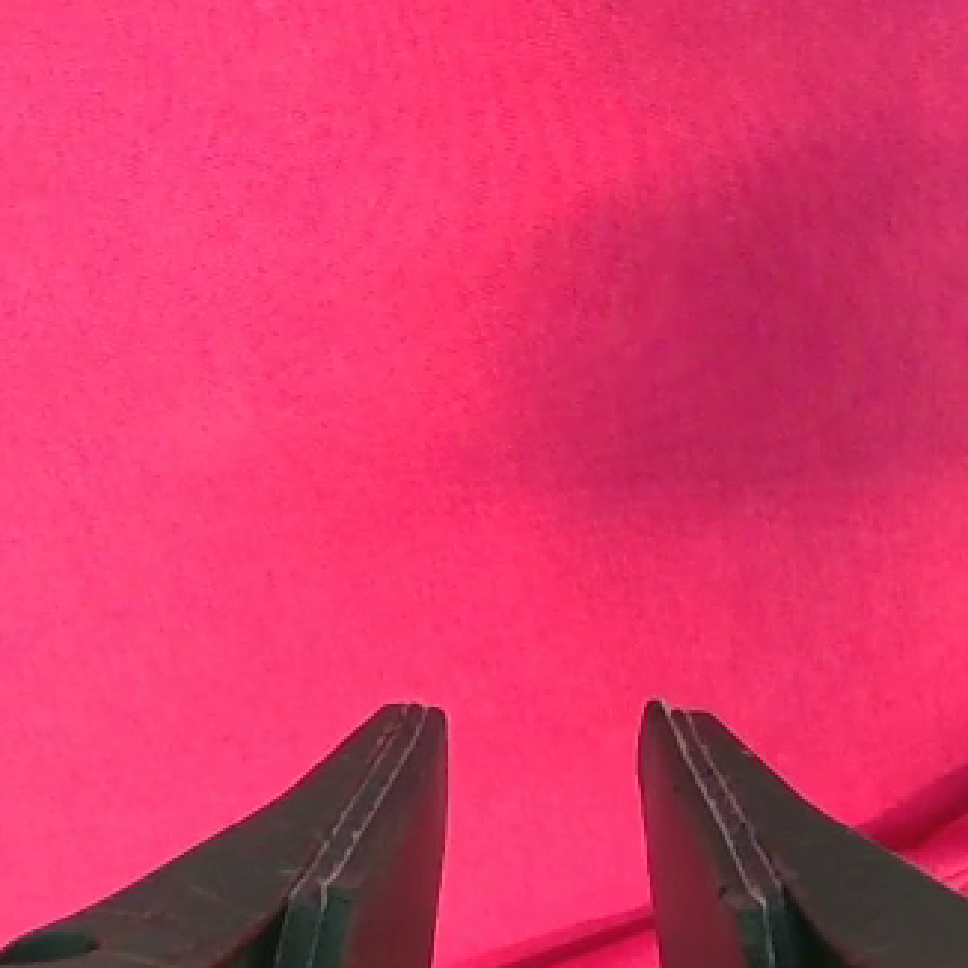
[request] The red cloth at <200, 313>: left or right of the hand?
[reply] left
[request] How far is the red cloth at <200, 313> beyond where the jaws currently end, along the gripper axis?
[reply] around 2.3 inches
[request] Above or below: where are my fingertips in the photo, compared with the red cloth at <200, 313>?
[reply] below
